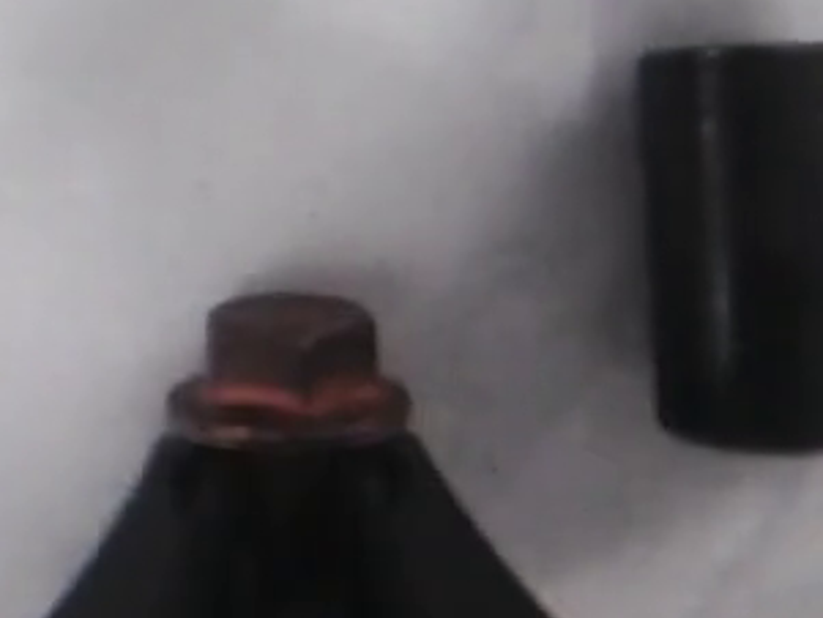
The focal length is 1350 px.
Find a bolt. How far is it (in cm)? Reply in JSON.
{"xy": [291, 367], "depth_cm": 10.8}
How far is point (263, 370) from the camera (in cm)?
10.9
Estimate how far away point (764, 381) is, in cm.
11.9
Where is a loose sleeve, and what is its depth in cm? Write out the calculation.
Pixel: (756, 242)
Endpoints: (745, 45), (767, 450)
Apparent size = sqrt((767 - 745)^2 + (450 - 45)^2) = 406 px
Physical size: about 3.6 cm
Distance from the camera = focal length * physical size / apparent size = 1350 * 3.6 / 406 = 12.0 cm
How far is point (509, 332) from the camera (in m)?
0.136
